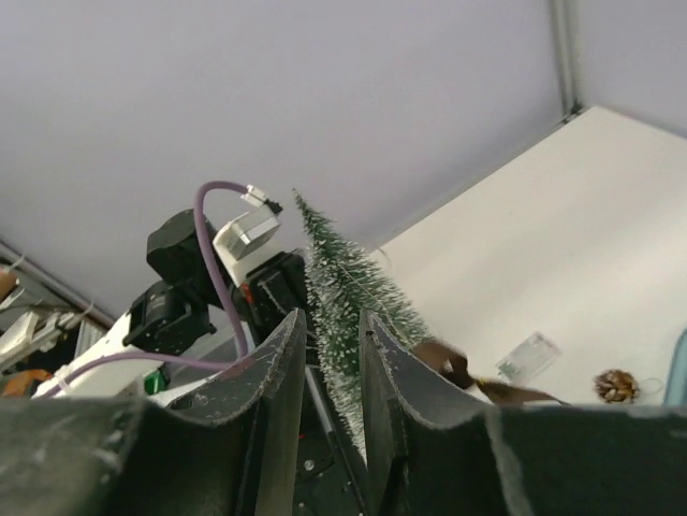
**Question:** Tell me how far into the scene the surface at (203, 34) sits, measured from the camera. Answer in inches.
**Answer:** 23.7

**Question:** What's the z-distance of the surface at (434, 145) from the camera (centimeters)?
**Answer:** 83.9

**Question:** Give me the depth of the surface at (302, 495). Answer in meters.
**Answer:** 0.589

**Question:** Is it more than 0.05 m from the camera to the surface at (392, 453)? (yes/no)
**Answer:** yes

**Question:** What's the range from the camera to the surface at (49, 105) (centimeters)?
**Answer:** 58.8

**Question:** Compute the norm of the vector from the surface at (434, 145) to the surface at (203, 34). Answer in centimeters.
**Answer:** 46.1

